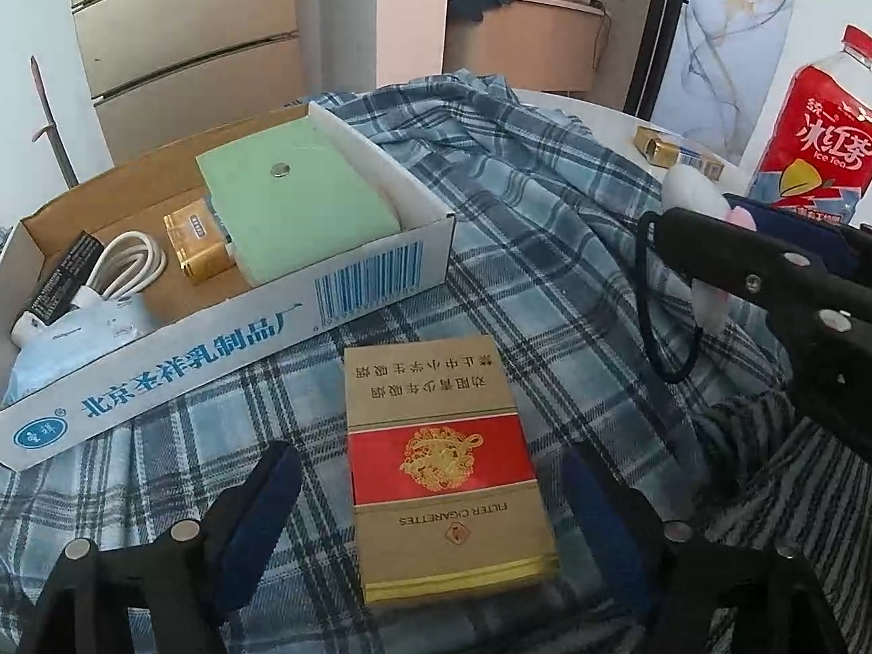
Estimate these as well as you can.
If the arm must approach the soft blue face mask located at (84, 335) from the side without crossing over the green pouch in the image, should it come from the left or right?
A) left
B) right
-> A)
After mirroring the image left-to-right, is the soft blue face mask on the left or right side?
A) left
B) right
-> B)
